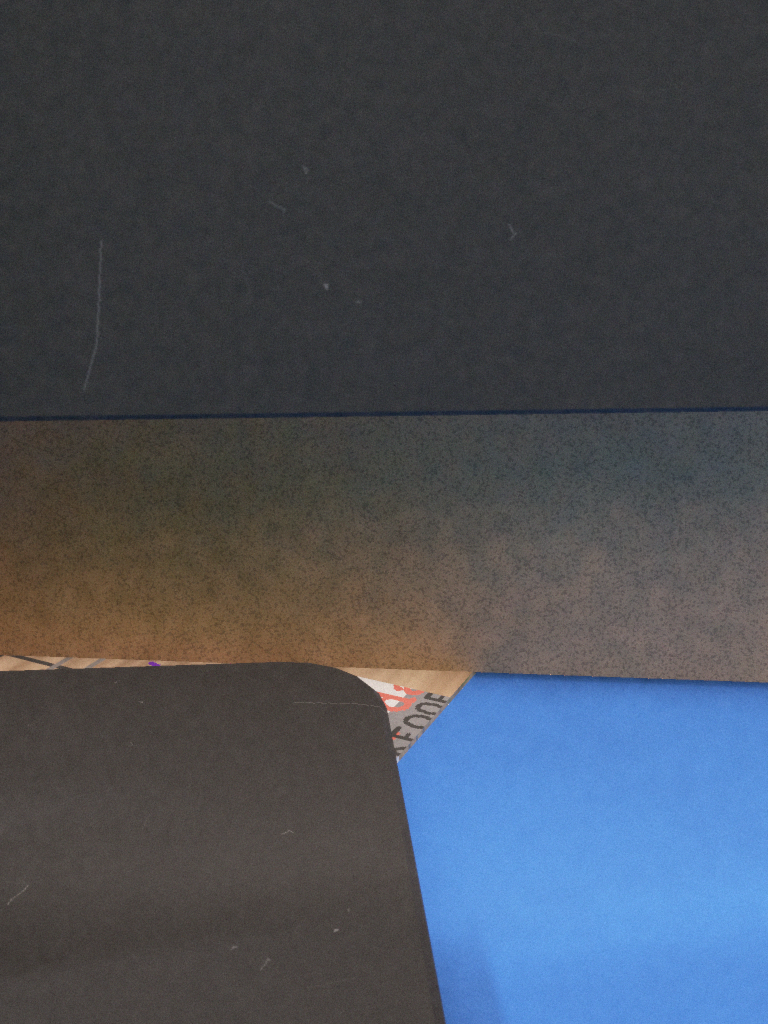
Prompt: What depth does the camera see point column 145, row 1018 at?
Response: Approximately 162 mm

Prompt: I'd like to know which is nearer the camera: point column 423, row 882 or point column 602, row 392.
Response: Point column 602, row 392

Prompt: How much farther from the viewer is point column 622, row 489 than point column 527, row 175?
Response: Approximately 115 mm

Prompt: Guess how far point column 185, row 256 is from the lens.
Response: Approximately 161 mm

Prompt: From the camera, how far is point column 171, row 160?
Response: Approximately 156 mm

